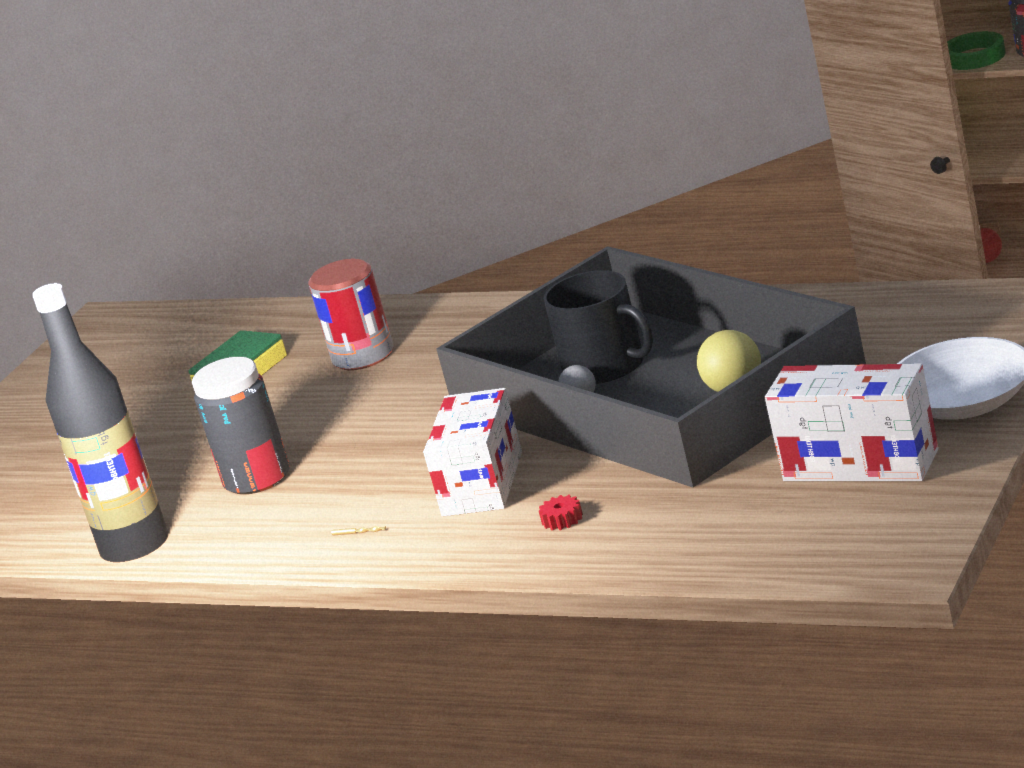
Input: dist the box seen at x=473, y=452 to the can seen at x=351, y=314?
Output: 0.42 meters
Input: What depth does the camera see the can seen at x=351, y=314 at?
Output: 3.14 meters
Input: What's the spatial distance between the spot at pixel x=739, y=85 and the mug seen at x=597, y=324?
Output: 2.74 meters
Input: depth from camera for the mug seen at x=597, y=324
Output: 2.96 meters
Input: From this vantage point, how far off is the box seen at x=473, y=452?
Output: 2.77 meters
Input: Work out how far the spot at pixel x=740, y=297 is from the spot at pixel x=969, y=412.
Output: 0.36 meters
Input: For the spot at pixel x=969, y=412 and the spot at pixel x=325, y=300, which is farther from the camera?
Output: the spot at pixel x=325, y=300
